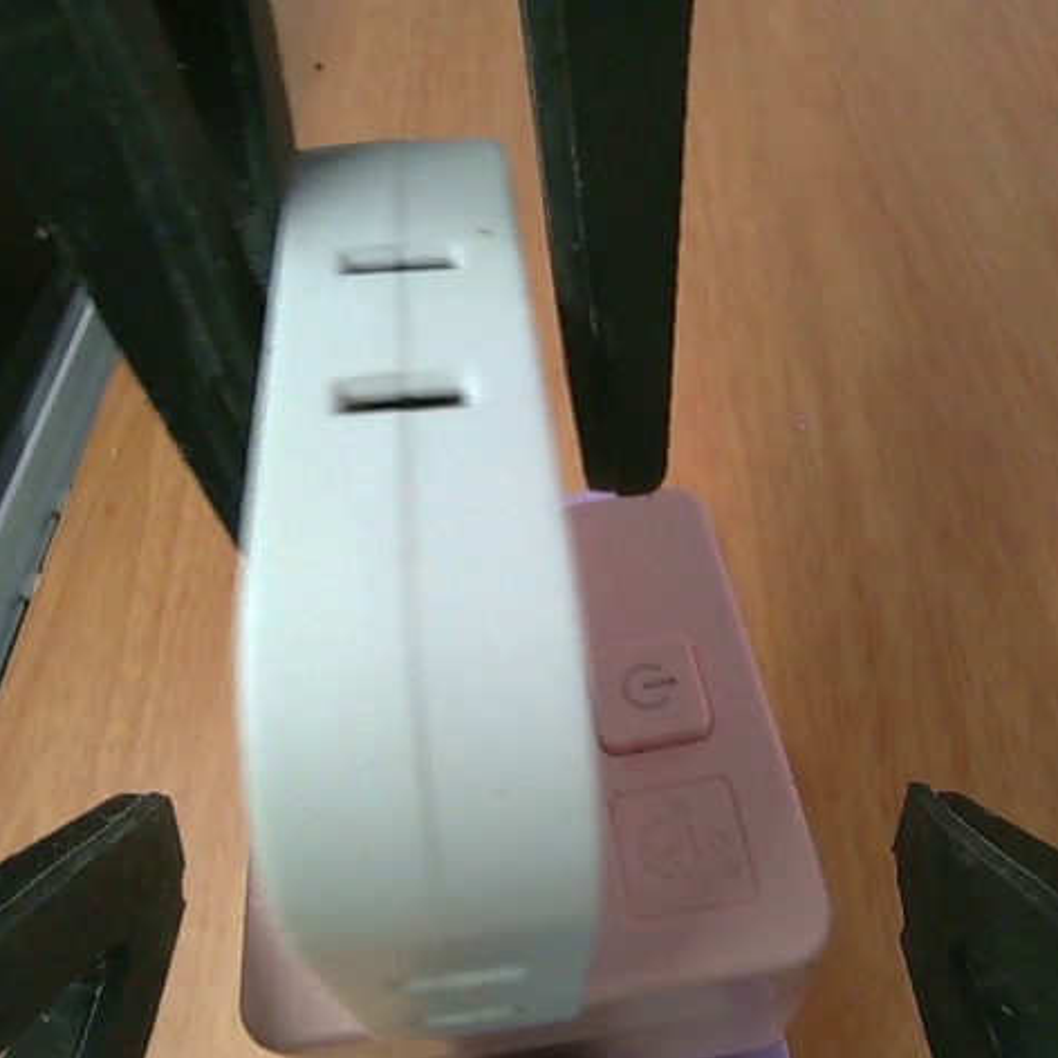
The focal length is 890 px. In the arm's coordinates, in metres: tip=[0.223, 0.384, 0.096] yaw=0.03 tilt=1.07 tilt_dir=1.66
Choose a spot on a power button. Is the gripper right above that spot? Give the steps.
Power button: at (648, 684)
Where the gripper would land: (535, 843)
Offset right in the image: about 0.013 m
Offset up in the image: about 0.016 m
Image right, in the arm's axes = (cos(yaw), sin(yaw)) = (cos(0.03), sin(0.03)) = (1.000, 0.030)
Image up, in the arm's axes = (-sin(yaw), cos(yaw)) = (-0.030, 1.000)
Move = offset right * image right + offset up * image up = 0.013 * (1.000, 0.030) + 0.016 * (-0.030, 1.000) = (0.013, 0.016) m
Target = tip + move = (0.223, 0.384) + (0.013, 0.016) = (0.236, 0.400) m
Length of the move = sqrt(0.013^2 + 0.016^2) = 0.021 m
Lined up (within 0.02 m)? 0.021 >= 0.02, so no
